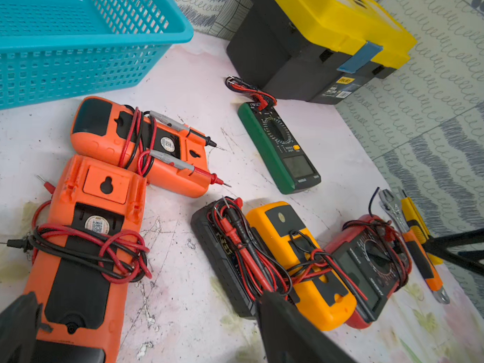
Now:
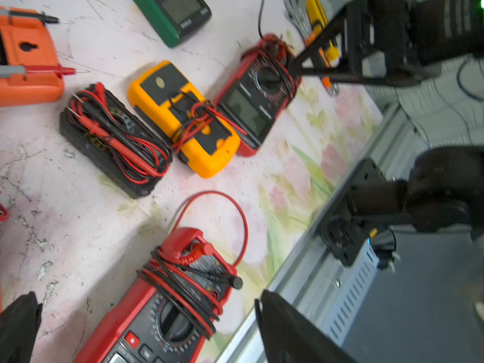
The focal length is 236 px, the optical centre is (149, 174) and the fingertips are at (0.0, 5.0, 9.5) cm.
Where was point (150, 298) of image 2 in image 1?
out of view
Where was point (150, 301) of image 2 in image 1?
out of view
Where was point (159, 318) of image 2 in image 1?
out of view
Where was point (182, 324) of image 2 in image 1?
out of view
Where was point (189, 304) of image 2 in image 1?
out of view
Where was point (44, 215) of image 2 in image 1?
[159, 291]
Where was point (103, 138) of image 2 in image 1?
[236, 244]
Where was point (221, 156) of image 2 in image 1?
[339, 312]
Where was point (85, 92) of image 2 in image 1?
[231, 201]
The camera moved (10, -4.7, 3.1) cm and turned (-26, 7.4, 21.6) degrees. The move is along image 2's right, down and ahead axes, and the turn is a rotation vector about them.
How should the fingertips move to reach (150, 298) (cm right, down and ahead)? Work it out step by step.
Same point in image 1: out of view, so can't triangulate
Depth: about 20.0 cm
Right of the camera: about 0.1 cm
Down from the camera: about 9.8 cm
Offset = (right, down, depth) - fingertips = (0.1, 9.8, 20.0) - (0.0, 5.0, 9.5) = (0.1, 4.8, 10.5) cm
Between the fingers? no
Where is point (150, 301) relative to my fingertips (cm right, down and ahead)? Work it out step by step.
Same point in image 1: out of view, so can't triangulate
Depth: about 19.9 cm
Right of the camera: about 0.1 cm
Down from the camera: about 10.0 cm
Offset = (right, down, depth) - fingertips = (0.1, 10.0, 19.9) - (0.0, 5.0, 9.5) = (0.1, 5.0, 10.4) cm
Between the fingers? no
